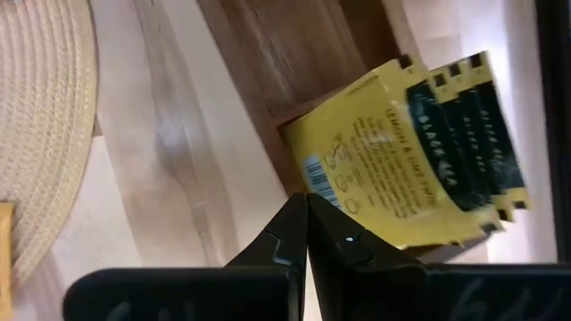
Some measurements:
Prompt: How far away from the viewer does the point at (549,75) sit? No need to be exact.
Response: Roughly 19 centimetres

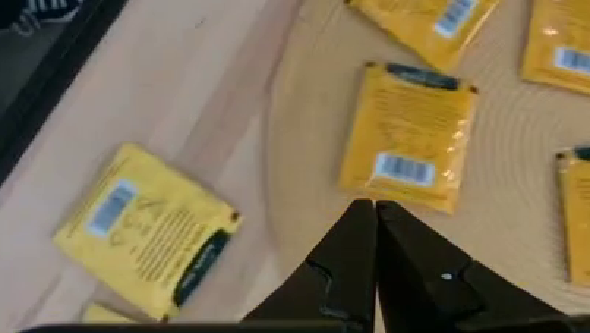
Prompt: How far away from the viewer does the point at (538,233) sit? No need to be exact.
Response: Roughly 25 centimetres

